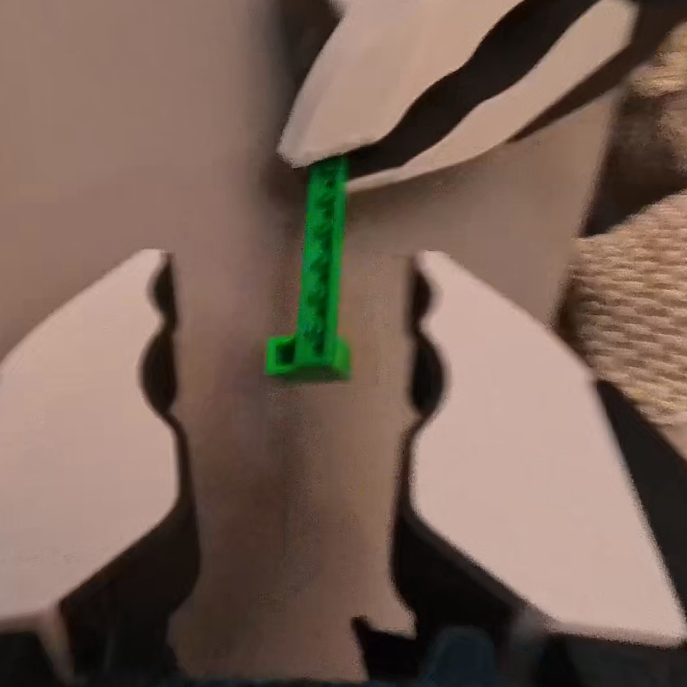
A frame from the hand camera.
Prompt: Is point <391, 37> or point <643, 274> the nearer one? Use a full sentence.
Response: Comparing point <391, 37> with point <643, 274>, the nearer to the camera is point <391, 37>.

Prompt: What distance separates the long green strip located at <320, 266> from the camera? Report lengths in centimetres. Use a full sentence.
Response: The long green strip located at <320, 266> lies at roughly 13.4 centimeters from the camera.

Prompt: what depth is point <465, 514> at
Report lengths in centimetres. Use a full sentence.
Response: From the lens, point <465, 514> is about 7.5 centimeters away.

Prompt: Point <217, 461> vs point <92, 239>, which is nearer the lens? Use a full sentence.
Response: Between point <217, 461> and point <92, 239>, the one that comes first in depth is point <92, 239>.

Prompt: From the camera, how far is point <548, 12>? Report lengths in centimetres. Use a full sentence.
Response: The camera sees point <548, 12> at a depth of 14.5 centimeters.

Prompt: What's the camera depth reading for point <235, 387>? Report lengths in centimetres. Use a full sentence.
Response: Looking through the camera, point <235, 387> is about 16.1 centimeters away.

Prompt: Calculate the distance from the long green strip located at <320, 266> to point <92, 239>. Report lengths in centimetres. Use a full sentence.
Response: The actual distance between the long green strip located at <320, 266> and point <92, 239> is close to 5.0 centimeters.

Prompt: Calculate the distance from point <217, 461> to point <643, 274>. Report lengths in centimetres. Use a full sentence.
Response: The actual distance between point <217, 461> and point <643, 274> is close to 24.7 centimeters.

